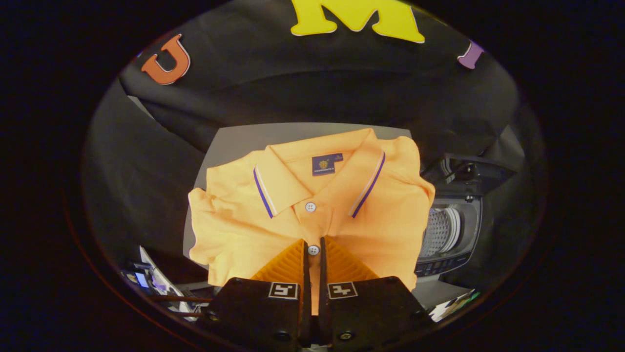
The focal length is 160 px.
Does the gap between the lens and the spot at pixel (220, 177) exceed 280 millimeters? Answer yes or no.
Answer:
No
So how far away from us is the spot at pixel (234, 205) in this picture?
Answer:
185 millimeters
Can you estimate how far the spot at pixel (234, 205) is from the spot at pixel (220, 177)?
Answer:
60 millimeters
